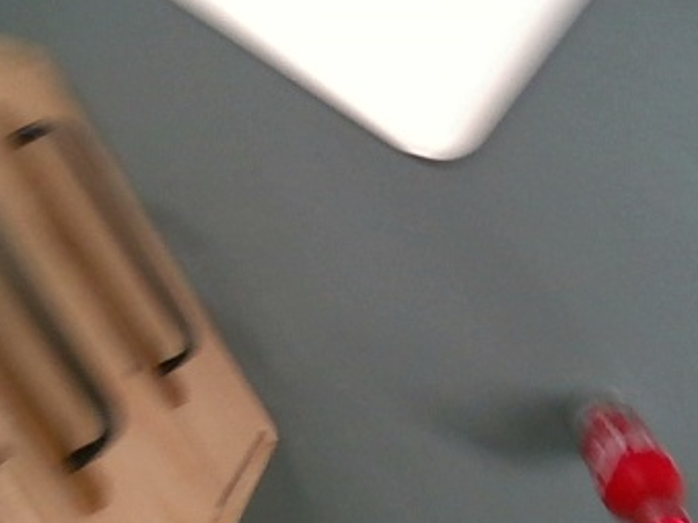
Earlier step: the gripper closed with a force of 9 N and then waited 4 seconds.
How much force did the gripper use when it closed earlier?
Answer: The gripper closed with a force of 9 N.
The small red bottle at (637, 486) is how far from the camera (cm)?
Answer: Around 48.4 centimetres
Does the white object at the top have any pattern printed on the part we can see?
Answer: No, the visible part of it is plain white with no pattern.
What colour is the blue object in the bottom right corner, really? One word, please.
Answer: Red
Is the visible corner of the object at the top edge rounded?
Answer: Yes, the corner that points down into the picture is rounded.
